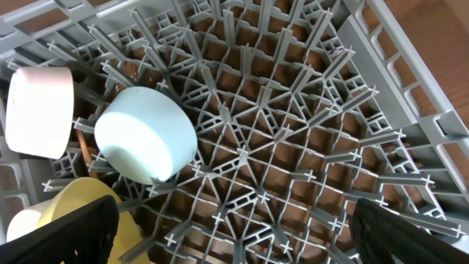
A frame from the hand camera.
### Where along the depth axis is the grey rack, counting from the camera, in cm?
34.0 cm

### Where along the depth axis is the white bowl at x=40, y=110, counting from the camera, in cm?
26.0 cm

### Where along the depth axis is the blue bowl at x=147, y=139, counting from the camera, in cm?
24.0 cm

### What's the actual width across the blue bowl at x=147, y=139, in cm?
10.1 cm

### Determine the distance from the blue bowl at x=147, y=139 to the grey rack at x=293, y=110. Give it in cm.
20.3 cm

